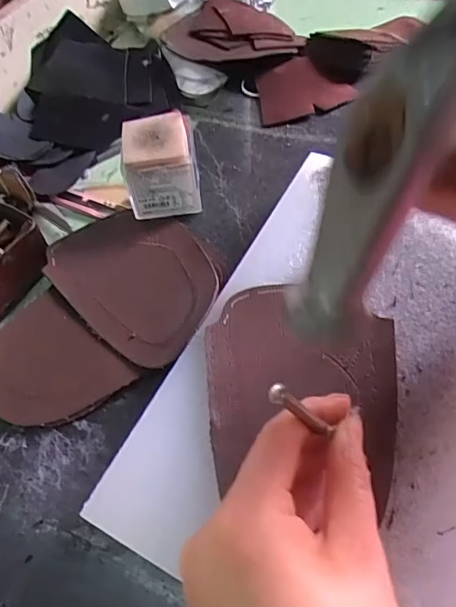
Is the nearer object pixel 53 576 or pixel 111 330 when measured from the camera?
pixel 53 576

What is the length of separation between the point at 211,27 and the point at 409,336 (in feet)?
1.355

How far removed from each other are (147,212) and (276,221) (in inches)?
4.28

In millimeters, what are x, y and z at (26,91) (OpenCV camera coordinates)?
(-217, -229, 501)

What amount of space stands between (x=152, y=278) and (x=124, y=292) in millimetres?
22

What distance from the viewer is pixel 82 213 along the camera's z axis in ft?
1.380

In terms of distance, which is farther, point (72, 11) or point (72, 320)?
point (72, 11)

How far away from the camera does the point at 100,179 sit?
0.454 m

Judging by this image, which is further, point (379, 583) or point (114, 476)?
point (114, 476)

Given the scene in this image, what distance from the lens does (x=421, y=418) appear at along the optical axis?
24.4 cm

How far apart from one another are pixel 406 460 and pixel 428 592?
0.056 m

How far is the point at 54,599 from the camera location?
23.5 centimetres

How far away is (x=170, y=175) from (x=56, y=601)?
10.70 inches

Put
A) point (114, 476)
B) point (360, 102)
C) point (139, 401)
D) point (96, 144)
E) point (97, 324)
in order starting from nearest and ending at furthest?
point (360, 102), point (114, 476), point (139, 401), point (97, 324), point (96, 144)

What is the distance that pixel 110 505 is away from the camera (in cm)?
23.2

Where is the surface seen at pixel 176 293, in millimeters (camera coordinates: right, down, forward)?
(-35, -7, 321)

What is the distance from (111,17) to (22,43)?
14.8 cm

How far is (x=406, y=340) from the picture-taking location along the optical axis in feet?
0.885

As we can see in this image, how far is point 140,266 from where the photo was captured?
0.342 metres

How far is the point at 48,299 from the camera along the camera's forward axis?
326 mm

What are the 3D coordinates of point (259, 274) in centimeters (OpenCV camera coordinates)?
(2.1, -1.9, 30.2)

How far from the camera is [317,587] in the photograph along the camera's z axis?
145mm

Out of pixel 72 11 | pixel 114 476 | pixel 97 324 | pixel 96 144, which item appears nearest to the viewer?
pixel 114 476
